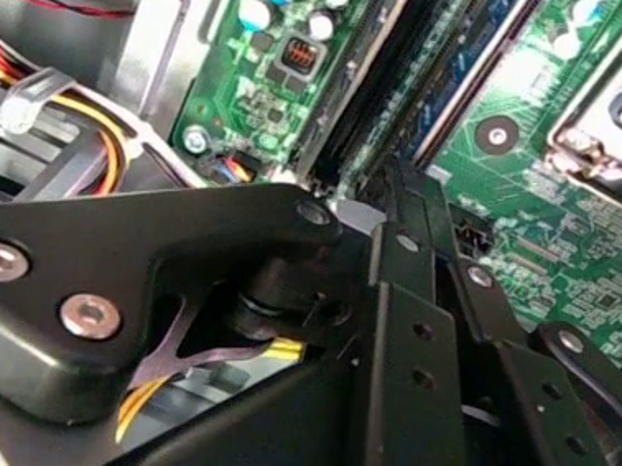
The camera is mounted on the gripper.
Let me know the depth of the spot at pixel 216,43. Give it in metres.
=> The spot at pixel 216,43 sits about 0.177 m away.
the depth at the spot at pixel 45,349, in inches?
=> 2.8 in.
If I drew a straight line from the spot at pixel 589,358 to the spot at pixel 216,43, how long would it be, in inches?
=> It comes to 4.8 in.
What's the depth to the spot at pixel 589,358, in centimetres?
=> Approximately 11.6 cm.
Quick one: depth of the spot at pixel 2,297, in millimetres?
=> Roughly 74 mm from the viewpoint.
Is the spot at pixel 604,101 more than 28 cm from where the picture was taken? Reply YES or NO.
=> NO
